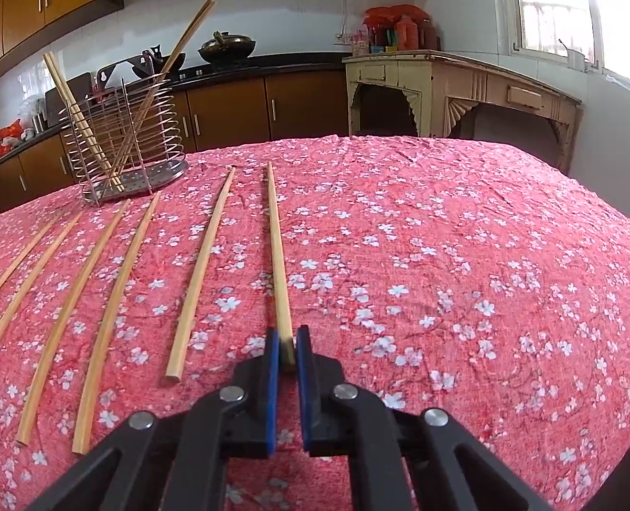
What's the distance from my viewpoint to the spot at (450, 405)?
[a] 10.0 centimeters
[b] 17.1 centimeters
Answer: a
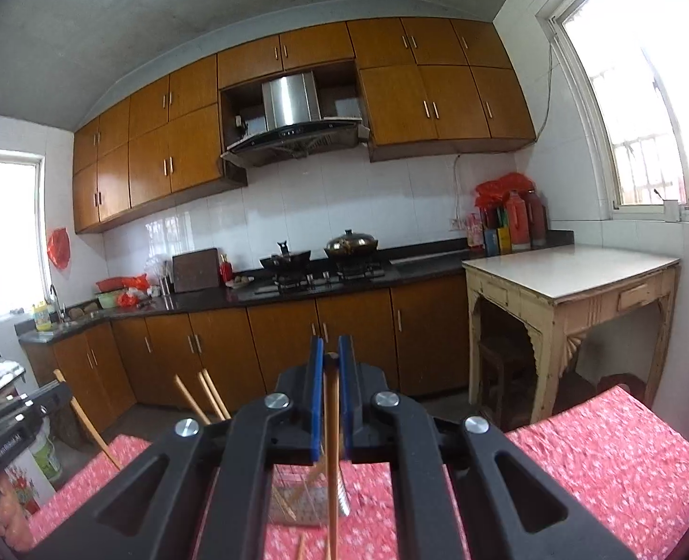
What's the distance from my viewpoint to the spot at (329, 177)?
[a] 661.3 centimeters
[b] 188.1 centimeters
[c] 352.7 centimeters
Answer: b
